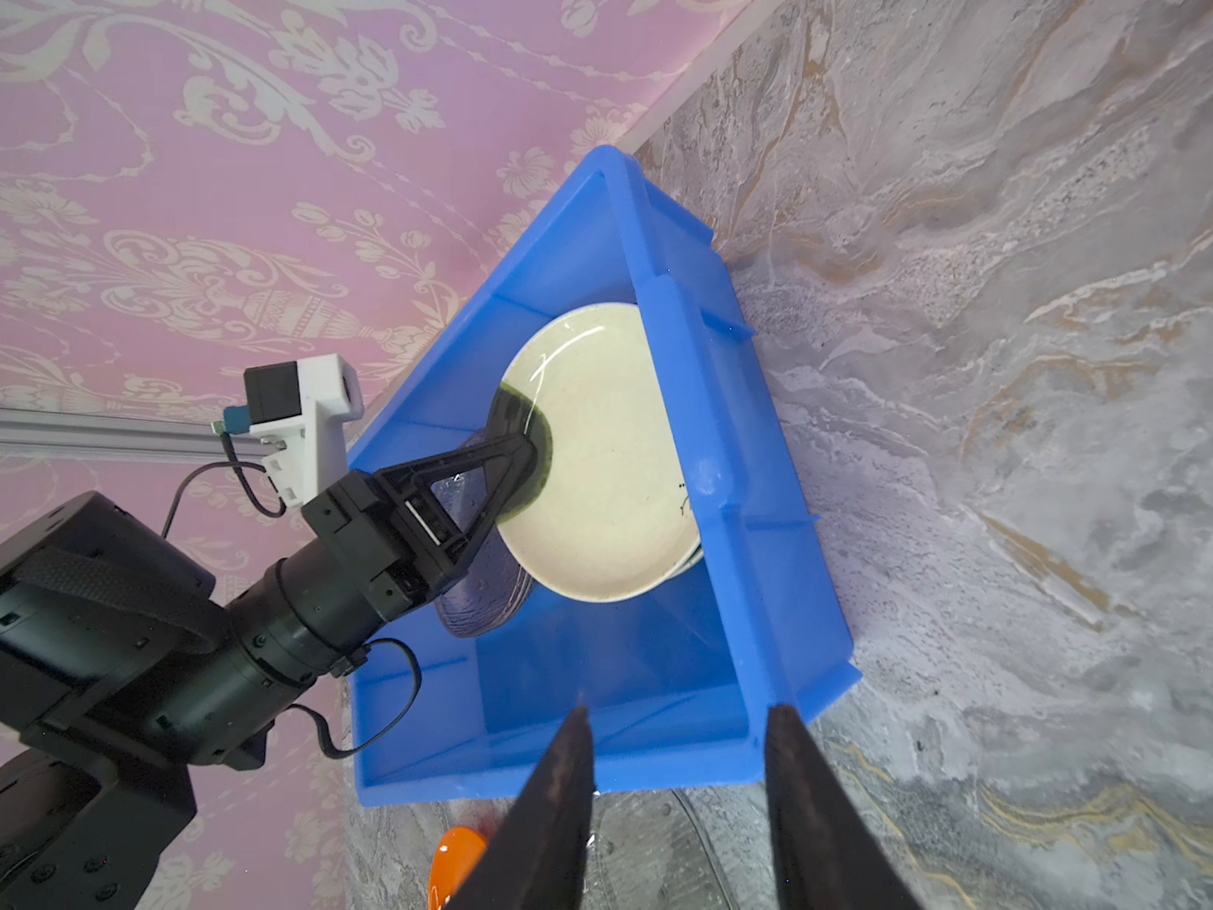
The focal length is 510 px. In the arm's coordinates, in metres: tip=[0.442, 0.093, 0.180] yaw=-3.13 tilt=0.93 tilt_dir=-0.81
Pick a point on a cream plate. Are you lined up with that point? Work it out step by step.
Cream plate: at (614, 472)
Spot straight below the gripper: (931, 619)
Gap right in the picture ≈ -0.156 m
Gap up in the picture ≈ 0.066 m
Picture right, in the arm's axes = (cos(yaw), sin(yaw)) = (cos(-3.13), sin(-3.13)) = (-1.000, -0.012)
Picture up, in the arm's axes = (-sin(yaw), cos(yaw)) = (0.012, -1.000)
Move = gap right × picture right + gap up × picture up = -0.156 × (-1.000, -0.012) + 0.066 × (0.012, -1.000) = (0.157, -0.064) m
New position = tip + move = (0.442, 0.093) + (0.157, -0.064) = (0.599, 0.029) m
Length of the move = √(0.157² + (-0.064)²) = 0.170 m
Lined up (within 0.02 m)? 0.170 ≥ 0.02, so no
